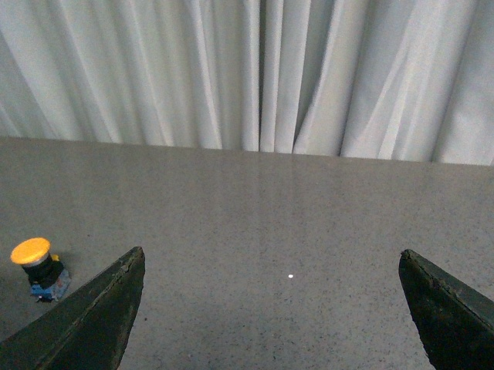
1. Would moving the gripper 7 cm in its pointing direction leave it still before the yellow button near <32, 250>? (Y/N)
Y
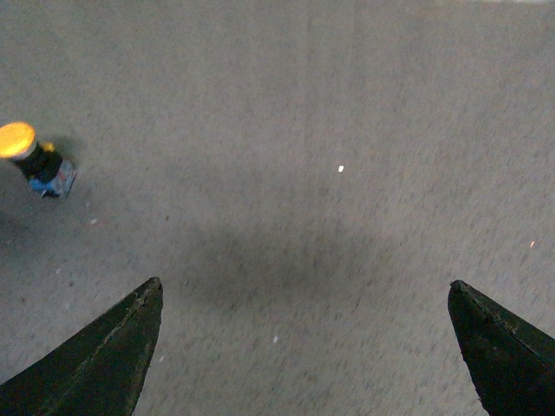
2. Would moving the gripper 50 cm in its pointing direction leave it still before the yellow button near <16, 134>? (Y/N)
N
